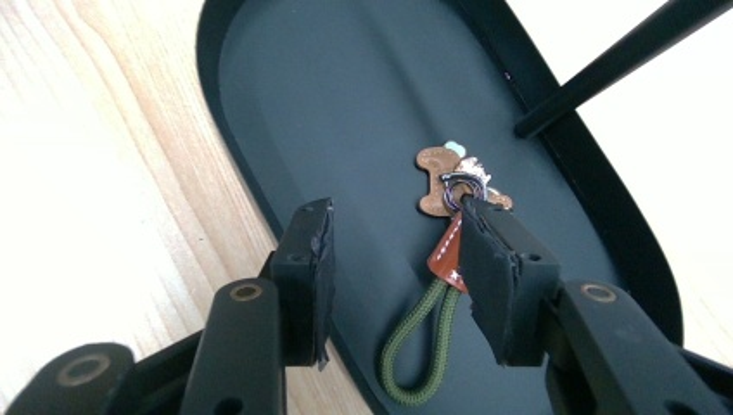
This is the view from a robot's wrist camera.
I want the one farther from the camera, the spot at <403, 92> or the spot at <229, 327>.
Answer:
The spot at <403, 92> sits farther back.
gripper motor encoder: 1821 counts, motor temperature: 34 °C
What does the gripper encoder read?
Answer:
1821 counts
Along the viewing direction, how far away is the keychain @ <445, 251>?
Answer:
The camera is 18.0 cm from the keychain @ <445, 251>.
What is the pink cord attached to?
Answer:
The cord is green, not pink; it's attached to brown leather.
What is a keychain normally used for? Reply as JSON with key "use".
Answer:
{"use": "holding keys"}
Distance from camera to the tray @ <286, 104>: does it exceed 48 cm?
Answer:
no
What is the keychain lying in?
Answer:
a dark tray
